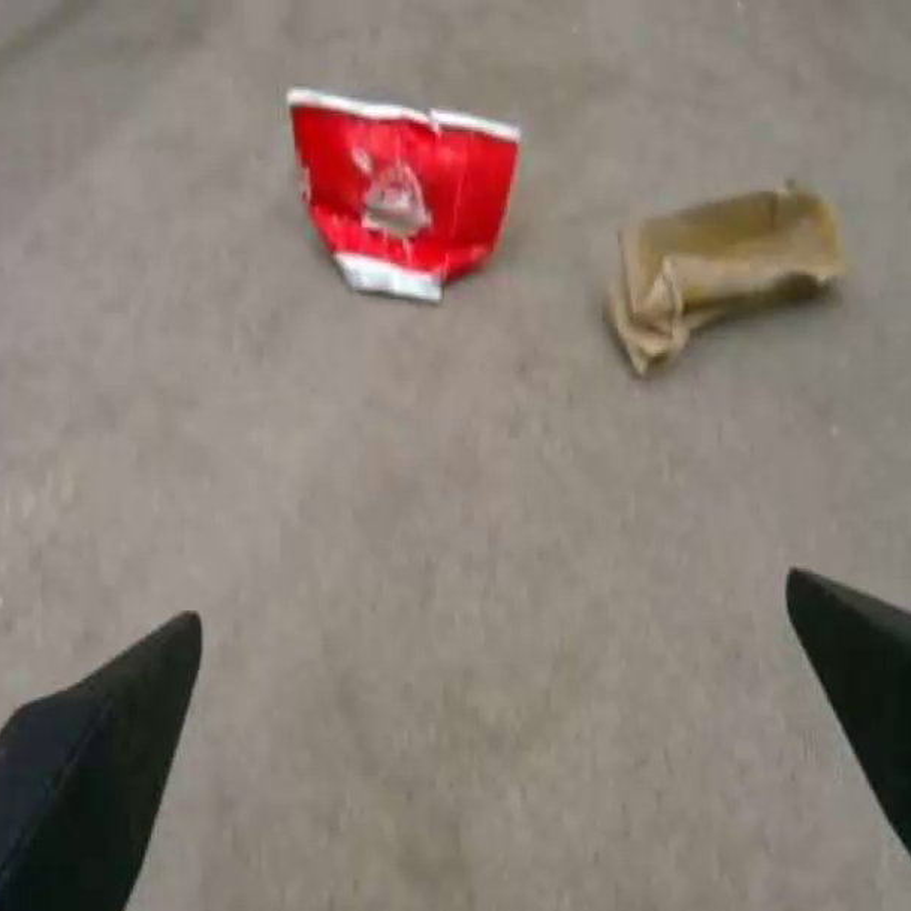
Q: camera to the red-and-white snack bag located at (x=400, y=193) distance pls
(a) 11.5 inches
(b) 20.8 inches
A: (b)
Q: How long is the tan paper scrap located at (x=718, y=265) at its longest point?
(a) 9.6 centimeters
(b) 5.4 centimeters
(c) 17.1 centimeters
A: (c)
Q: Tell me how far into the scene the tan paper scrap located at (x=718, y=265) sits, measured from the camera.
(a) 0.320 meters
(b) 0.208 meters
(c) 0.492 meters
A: (c)
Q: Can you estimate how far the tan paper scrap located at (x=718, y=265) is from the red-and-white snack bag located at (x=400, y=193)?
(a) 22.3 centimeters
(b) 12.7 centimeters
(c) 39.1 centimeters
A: (a)
